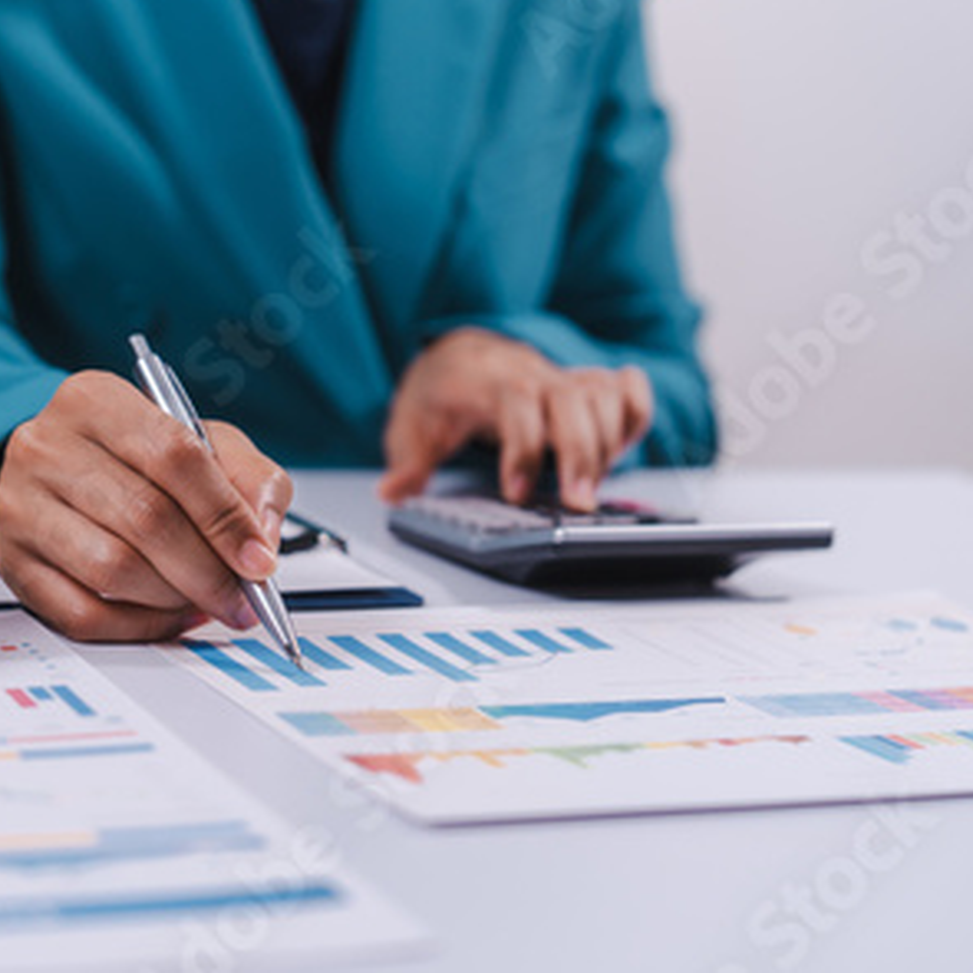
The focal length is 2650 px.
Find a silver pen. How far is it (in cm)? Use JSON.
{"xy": [192, 420], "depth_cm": 91.8}
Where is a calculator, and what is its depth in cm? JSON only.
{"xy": [592, 539], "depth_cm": 96.6}
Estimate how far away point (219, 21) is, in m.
1.320
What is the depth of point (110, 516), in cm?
88.5
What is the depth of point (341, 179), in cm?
137.3
